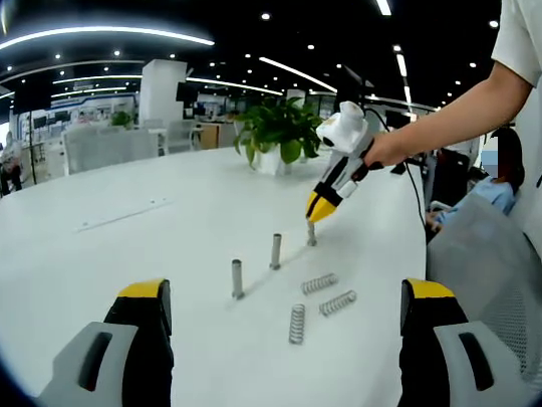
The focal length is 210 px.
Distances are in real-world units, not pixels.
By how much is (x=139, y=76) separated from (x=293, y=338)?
6.770 metres

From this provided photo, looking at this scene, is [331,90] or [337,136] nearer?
[337,136]

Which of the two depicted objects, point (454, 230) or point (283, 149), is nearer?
point (454, 230)

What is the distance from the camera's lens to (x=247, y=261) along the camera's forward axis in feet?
1.088

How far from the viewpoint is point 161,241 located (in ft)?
1.151

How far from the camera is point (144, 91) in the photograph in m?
4.391

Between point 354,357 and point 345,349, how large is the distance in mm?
15

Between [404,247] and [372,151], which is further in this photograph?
[404,247]

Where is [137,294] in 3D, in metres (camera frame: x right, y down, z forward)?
(-0.063, 0.044, 0.079)

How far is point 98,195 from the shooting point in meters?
0.494

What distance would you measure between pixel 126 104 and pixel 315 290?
266.76 inches

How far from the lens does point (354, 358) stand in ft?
0.568

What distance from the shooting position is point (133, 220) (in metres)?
0.403

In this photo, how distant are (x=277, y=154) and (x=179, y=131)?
8.787 ft

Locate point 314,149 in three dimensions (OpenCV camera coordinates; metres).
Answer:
(0.173, -0.215, 0.811)

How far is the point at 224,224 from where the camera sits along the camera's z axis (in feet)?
1.435

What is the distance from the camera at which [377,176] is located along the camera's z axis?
975 millimetres
